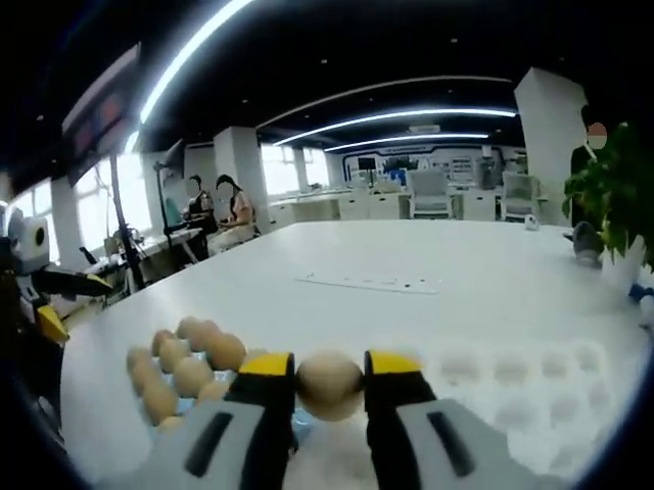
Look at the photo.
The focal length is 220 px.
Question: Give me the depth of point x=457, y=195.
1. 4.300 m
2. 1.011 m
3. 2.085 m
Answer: 3

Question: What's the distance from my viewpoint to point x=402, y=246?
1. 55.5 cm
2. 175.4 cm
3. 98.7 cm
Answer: 1

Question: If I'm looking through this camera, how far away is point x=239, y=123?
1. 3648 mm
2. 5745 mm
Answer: 1

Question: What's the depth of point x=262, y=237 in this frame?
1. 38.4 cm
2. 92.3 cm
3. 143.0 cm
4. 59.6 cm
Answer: 2

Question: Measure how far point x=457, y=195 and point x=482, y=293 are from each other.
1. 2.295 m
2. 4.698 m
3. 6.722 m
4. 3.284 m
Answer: 1

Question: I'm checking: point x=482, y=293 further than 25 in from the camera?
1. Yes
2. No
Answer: 2

